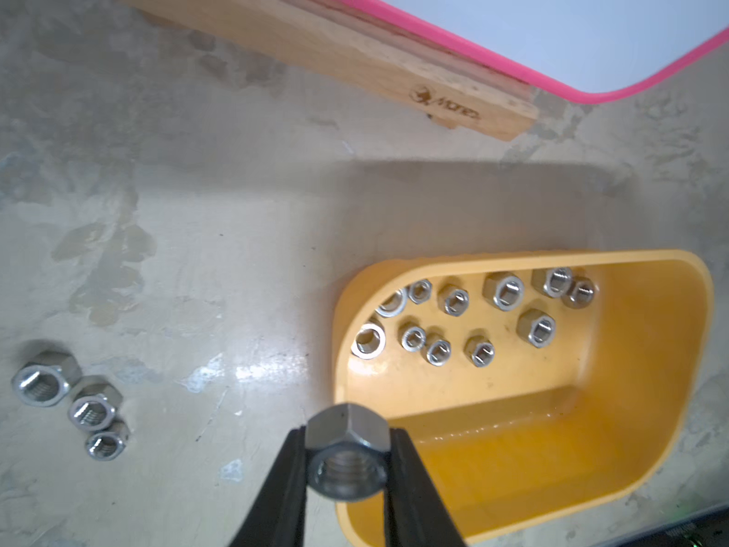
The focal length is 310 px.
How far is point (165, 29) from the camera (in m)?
0.150
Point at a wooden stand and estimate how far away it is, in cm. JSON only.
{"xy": [328, 39], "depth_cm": 11.5}
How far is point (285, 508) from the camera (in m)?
0.062
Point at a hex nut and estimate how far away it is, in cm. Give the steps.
Pixel: (537, 327)
Opposite edges: (519, 317), (553, 337)
Size in the image = sqrt((553 - 519)^2 + (337 - 317)^2) = 39 px
Actual size: about 2.9 cm
Depth = focal length * actual size / size in the image = 310 * 2.9 / 39 = 23.1 cm
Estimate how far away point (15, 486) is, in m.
0.178
